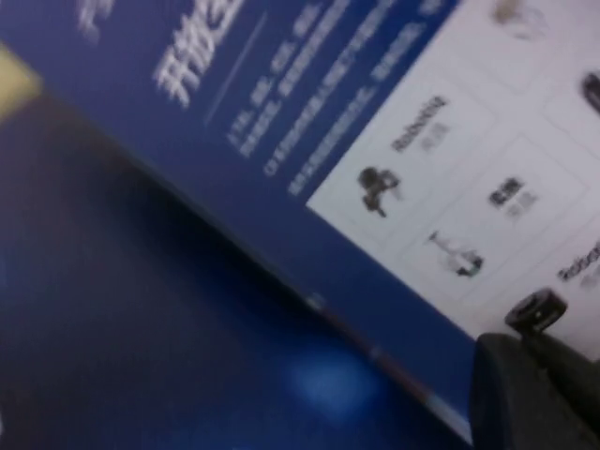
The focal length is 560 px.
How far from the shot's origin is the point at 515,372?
0.092 meters

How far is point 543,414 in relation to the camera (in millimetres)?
80

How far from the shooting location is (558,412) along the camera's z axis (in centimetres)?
8.1

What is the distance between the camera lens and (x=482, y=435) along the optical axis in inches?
4.11

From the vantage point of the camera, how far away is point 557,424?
0.078 m

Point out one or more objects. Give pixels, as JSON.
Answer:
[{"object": "printed page", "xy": [394, 141]}]
